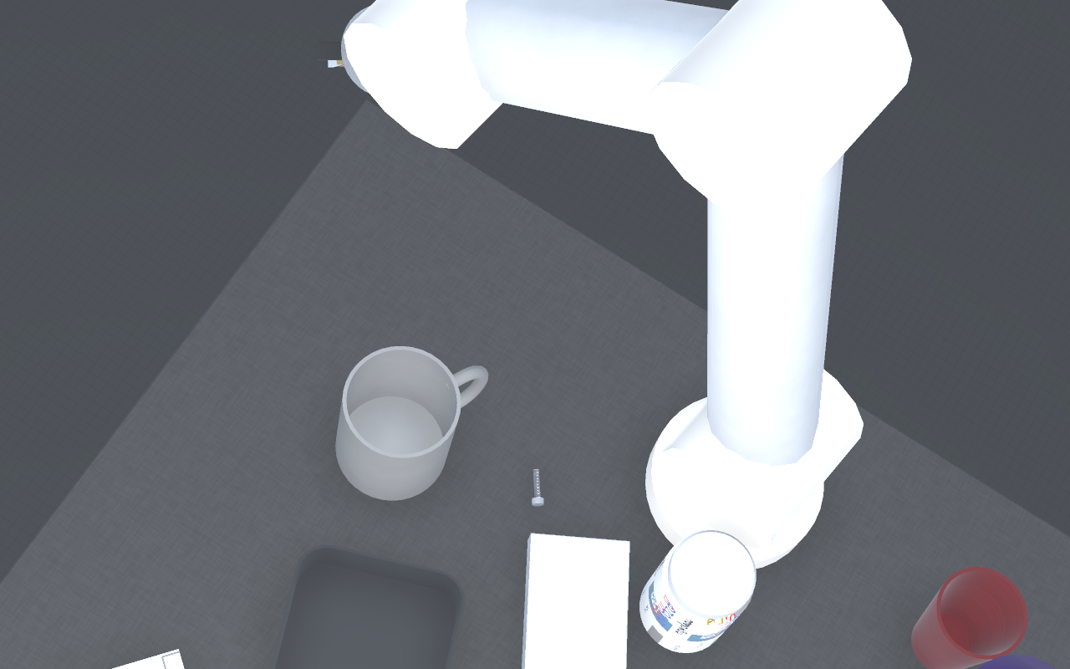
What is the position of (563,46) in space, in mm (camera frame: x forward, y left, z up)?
(1285, -17, 174)

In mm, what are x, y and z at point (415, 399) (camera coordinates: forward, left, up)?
(1686, 95, -51)

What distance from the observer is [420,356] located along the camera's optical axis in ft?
5.26

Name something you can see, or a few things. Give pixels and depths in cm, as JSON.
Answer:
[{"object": "cup", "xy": [970, 620], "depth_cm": 167.2}, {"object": "mug", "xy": [400, 421], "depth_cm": 168.4}]

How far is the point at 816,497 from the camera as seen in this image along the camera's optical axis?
5.496 ft

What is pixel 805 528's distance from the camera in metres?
1.67

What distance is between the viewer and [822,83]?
1.18 meters

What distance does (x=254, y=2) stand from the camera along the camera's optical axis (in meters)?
2.72

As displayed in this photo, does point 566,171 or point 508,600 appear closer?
point 508,600

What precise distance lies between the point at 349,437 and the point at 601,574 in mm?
226

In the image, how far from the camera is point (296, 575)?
158.1 centimetres

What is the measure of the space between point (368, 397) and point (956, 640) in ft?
1.65

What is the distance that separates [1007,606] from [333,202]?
62.8 centimetres

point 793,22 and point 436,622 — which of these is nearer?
point 793,22

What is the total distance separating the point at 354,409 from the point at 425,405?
56mm

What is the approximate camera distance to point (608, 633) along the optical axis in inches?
64.00

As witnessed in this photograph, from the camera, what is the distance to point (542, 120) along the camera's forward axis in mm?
2716
